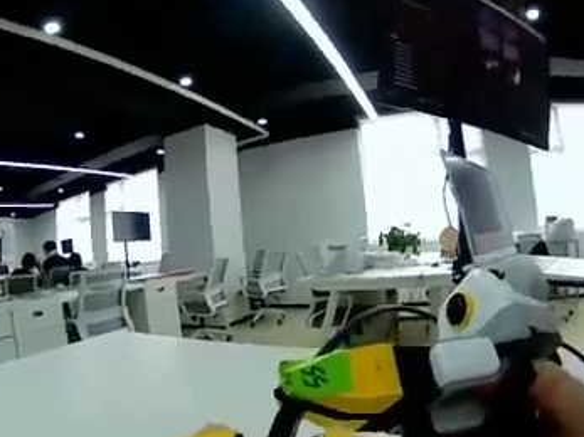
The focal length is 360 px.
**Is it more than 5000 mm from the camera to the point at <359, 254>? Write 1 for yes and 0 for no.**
0

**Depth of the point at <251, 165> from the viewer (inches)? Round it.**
225 in.

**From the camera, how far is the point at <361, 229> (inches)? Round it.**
194 in.

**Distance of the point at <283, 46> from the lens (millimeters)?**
3265 mm.

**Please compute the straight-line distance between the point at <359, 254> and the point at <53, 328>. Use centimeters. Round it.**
212 cm.

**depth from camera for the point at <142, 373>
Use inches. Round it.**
23 in.

